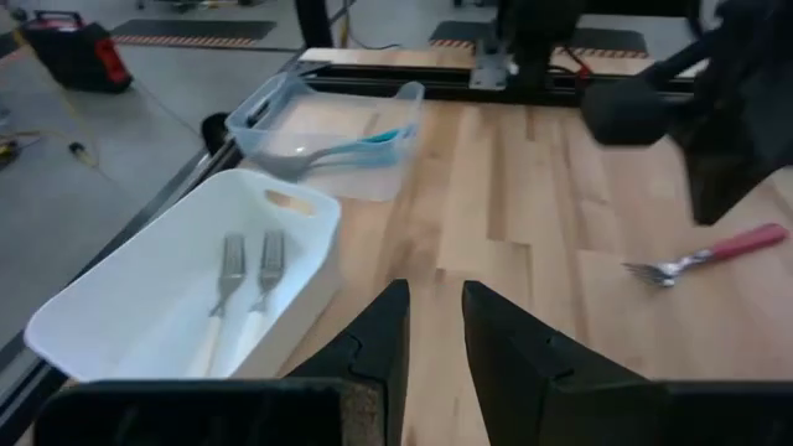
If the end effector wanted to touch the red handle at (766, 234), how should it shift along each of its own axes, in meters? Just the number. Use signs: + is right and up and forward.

(0.337, -0.080, 0.256)

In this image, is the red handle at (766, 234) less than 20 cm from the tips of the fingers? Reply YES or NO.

NO

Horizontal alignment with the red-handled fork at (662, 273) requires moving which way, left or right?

right

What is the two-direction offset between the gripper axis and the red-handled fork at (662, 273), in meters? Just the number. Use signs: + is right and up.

(0.225, -0.106)

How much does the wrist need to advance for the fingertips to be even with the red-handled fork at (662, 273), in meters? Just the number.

0.226

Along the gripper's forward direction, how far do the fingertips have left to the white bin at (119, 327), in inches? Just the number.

6.8

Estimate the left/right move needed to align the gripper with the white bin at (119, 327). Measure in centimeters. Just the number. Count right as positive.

-23.4

